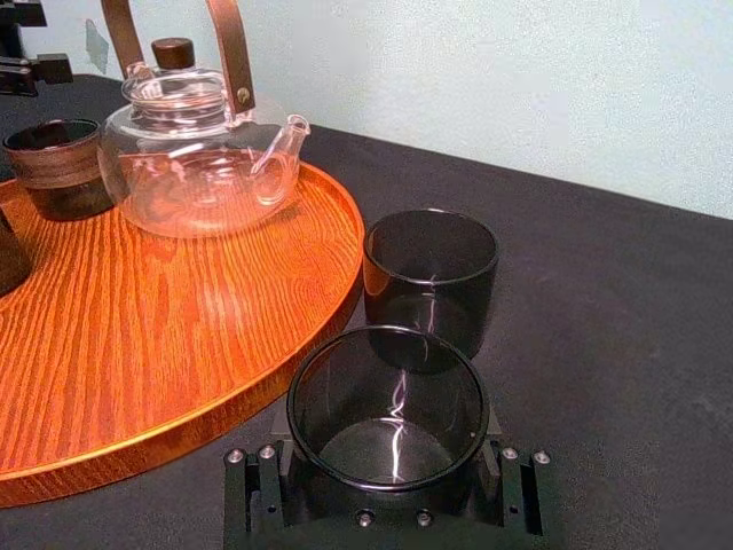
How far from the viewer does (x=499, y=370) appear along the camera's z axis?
23.0 cm

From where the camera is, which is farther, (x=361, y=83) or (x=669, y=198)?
(x=361, y=83)

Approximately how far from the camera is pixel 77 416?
210 mm

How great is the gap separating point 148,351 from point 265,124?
0.166m

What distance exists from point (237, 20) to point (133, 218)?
152 millimetres

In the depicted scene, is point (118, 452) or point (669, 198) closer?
point (118, 452)

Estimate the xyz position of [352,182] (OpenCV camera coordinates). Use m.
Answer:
(-0.015, -0.089, 0.406)

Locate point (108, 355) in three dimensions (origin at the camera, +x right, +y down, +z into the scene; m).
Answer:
(-0.140, 0.040, 0.240)

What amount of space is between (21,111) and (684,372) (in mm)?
787

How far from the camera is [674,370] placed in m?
0.226

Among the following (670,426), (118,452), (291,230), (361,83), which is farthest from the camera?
(361,83)

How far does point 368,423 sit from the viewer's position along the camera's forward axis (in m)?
0.194

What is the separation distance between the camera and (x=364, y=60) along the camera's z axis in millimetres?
455

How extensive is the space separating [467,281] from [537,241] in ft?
0.478

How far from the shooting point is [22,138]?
0.350 m

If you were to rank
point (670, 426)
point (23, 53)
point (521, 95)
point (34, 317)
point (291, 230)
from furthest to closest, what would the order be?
point (23, 53), point (521, 95), point (291, 230), point (34, 317), point (670, 426)

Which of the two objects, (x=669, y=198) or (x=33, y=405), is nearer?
(x=33, y=405)

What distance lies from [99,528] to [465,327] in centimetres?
17.4

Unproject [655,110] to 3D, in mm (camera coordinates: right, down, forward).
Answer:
(218, -130, 339)

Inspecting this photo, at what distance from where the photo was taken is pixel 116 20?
0.316 metres

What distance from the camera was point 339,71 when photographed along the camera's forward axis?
18.88 inches

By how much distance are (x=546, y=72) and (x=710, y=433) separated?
29.3cm

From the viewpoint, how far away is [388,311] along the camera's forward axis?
0.720 ft
